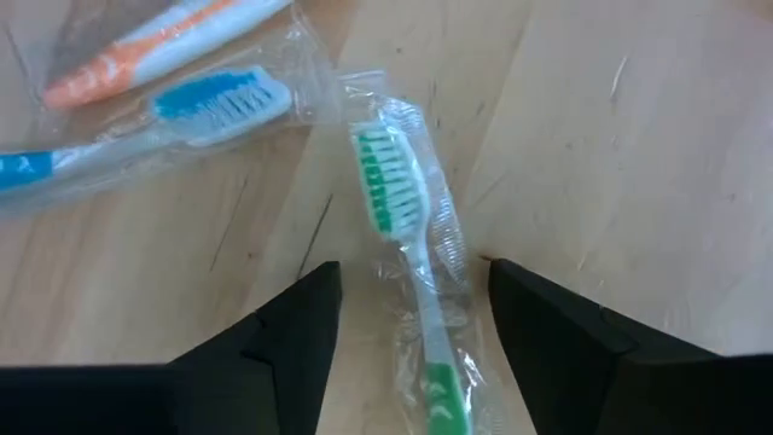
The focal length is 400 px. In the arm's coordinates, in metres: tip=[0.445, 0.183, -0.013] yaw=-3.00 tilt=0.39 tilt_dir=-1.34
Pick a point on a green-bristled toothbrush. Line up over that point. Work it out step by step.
Green-bristled toothbrush: at (424, 286)
Spot straight below the gripper: (422, 280)
Offset right in the picture ~ 0.000 m
Offset up in the picture ~ 0.000 m
Picture right, in the arm's axes = (cos(yaw), sin(yaw)) = (cos(-3.00), sin(-3.00)) = (-0.990, -0.141)
Picture up, in the arm's axes = (-sin(yaw), cos(yaw)) = (0.141, -0.990)
Move = offset right * picture right + offset up * picture up = 0.000 * (-0.990, -0.141) + 0.000 * (0.141, -0.990) = (0.000, 0.000) m
New position = tip + move = (0.445, 0.183) + (0.000, 0.000) = (0.445, 0.183) m
Length of the move = sqrt(0.000**2 + 0.000**2) = 0.000 m
Already lined up (within 0.02 m)? 0.000 < 0.02, so yes
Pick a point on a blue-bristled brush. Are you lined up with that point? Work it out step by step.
Blue-bristled brush: at (158, 115)
Spot straight below the gripper: (422, 280)
Offset right in the picture ~ -0.063 m
Offset up in the picture ~ 0.040 m
Picture right, in the arm's axes = (cos(yaw), sin(yaw)) = (cos(-3.00), sin(-3.00)) = (-0.990, -0.141)
Picture up, in the arm's axes = (-sin(yaw), cos(yaw)) = (0.141, -0.990)
Move = offset right * picture right + offset up * picture up = -0.063 * (-0.990, -0.141) + 0.040 * (0.141, -0.990) = (0.068, -0.031) m
New position = tip + move = (0.445, 0.183) + (0.068, -0.031) = (0.513, 0.152) m
Length of the move = sqrt(0.068**2 + (-0.031)**2) = 0.075 m
Lined up (within 0.02 m)? 0.075 >= 0.02, so no
